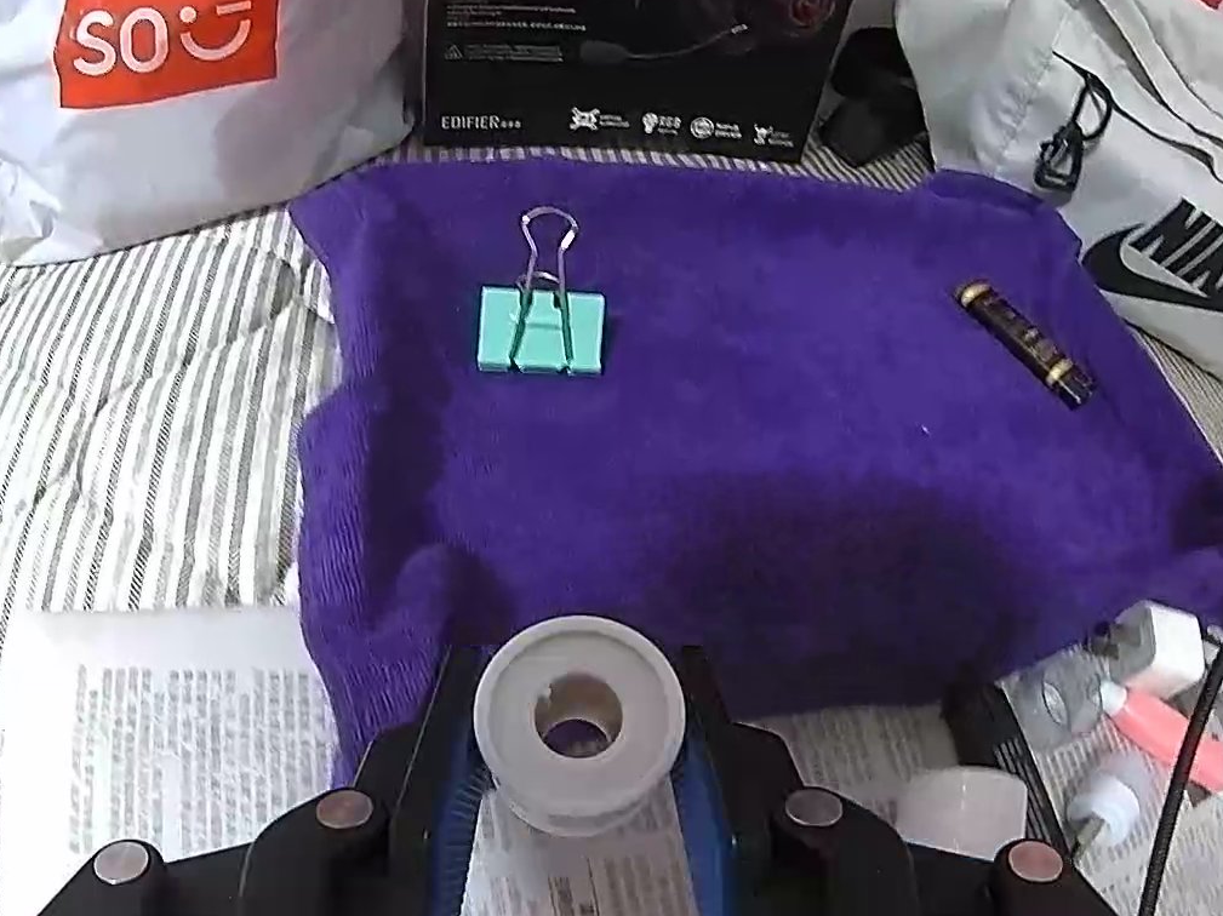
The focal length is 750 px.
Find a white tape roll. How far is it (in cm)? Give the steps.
Pixel: (576, 710)
Endpoints: (490, 768), (674, 676)
Size in the image = √((674 − 490)² + (768 − 676)²) = 206 px
Actual size ≈ 2.8 cm
Depth = focal length × actual size / size in the image = 750 × 2.8 / 206 = 10.2 cm
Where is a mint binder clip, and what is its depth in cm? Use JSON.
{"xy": [536, 328], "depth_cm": 24.5}
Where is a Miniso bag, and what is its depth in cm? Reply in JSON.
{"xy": [159, 33], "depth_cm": 19.2}
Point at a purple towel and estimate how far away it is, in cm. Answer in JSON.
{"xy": [812, 475], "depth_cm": 23.7}
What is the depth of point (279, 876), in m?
0.065
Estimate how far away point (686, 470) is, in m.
0.232
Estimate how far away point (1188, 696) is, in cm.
20.2
